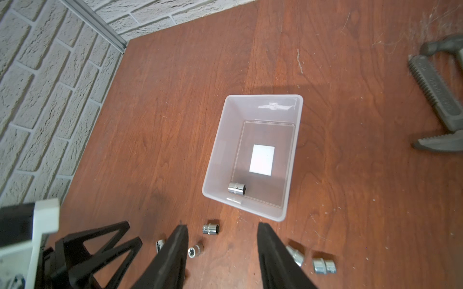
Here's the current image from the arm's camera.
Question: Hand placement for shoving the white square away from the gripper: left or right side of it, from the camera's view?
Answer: Left.

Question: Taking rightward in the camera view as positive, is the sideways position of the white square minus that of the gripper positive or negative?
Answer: Positive.

